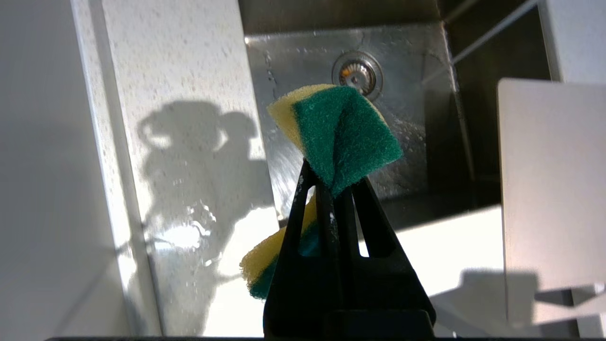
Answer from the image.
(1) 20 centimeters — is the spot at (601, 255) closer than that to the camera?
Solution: no
